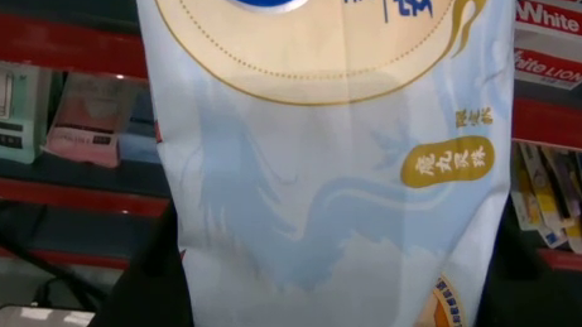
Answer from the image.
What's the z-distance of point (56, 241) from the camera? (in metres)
1.046 metres
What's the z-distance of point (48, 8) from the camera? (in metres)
0.312 metres
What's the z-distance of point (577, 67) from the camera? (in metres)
0.334 metres
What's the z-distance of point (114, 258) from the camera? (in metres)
1.057 metres
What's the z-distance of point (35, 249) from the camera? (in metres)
1.038 metres
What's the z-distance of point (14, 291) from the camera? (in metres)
1.053 metres
